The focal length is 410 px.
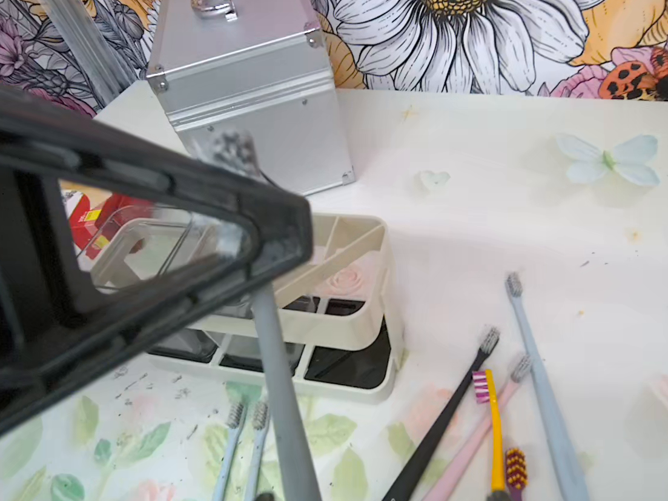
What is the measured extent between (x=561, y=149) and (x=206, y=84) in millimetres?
379

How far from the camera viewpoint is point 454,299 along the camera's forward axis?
14.02 inches

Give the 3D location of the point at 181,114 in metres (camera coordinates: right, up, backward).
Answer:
(-0.137, 0.115, -0.404)

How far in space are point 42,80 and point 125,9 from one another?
0.168 metres

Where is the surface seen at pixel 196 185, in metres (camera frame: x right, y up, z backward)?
(-0.028, 0.012, -0.089)

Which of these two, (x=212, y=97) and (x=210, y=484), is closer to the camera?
(x=210, y=484)

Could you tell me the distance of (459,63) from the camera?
1.822 feet

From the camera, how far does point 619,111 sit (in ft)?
1.531

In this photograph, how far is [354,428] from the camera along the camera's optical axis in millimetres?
305

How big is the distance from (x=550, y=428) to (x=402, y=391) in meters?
0.110

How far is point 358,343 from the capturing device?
0.817 feet

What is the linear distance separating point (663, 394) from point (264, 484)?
0.298 m

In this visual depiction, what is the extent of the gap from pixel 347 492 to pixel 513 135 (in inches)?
16.10

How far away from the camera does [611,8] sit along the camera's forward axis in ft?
1.445

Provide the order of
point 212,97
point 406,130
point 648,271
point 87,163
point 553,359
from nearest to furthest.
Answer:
point 87,163 → point 553,359 → point 648,271 → point 212,97 → point 406,130

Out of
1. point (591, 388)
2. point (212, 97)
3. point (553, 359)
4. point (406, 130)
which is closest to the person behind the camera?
point (591, 388)

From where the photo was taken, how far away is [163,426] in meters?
0.344

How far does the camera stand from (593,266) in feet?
1.132

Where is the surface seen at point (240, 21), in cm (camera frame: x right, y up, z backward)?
(-8.6, 20.2, -41.4)

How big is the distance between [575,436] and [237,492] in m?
0.245

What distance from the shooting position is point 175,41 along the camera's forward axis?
0.414m

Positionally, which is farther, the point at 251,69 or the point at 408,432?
the point at 251,69

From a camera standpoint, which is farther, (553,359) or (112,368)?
(553,359)
